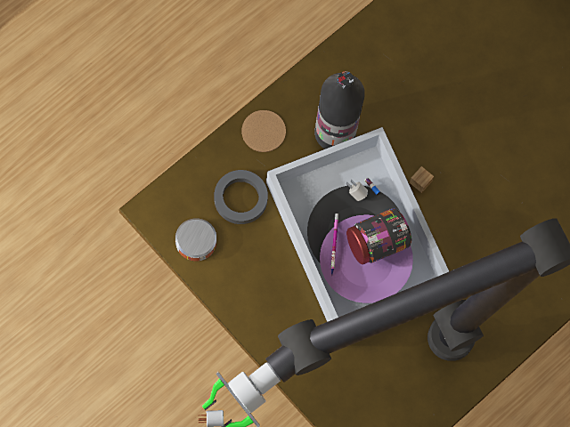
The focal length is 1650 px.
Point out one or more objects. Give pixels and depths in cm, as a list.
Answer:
- block [421, 179]: 346.9 cm
- bottle [338, 109]: 328.8 cm

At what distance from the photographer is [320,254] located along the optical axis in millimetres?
3406

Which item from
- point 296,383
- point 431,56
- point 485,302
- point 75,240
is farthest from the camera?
point 75,240

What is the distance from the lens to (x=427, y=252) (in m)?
3.43

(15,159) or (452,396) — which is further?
(15,159)

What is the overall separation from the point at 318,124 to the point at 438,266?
1.265 feet

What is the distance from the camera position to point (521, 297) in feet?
11.28

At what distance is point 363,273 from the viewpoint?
3413 mm

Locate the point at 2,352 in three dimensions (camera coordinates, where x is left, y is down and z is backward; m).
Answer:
(0.685, 0.337, -4.004)

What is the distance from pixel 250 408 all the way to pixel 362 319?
0.26m

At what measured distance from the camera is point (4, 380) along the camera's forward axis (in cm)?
398.5

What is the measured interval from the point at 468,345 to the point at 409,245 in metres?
0.23

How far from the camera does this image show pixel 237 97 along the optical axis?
4.22 metres

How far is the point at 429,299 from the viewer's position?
9.717 feet

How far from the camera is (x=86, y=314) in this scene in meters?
4.04

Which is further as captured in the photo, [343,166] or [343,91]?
[343,166]

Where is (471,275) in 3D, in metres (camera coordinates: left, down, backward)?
(-0.332, 0.110, -2.941)

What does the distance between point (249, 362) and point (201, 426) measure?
0.639 ft
